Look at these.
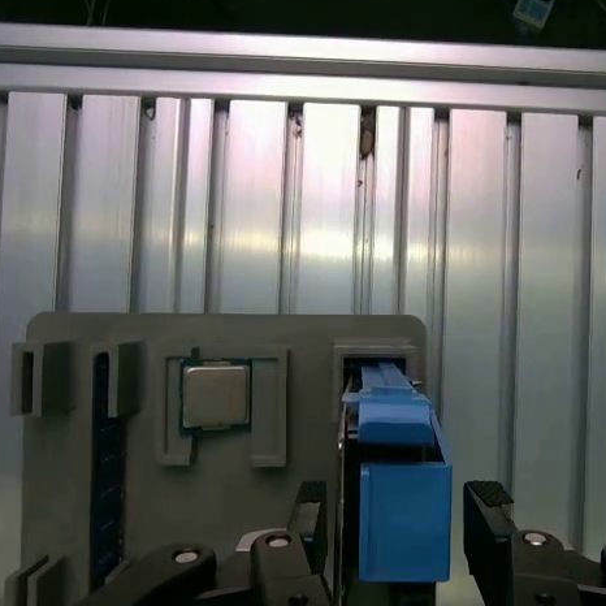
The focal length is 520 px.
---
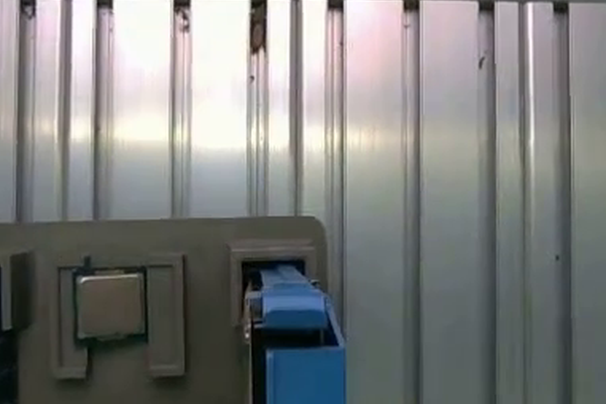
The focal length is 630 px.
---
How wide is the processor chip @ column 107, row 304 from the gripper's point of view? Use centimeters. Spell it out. Three centimetres
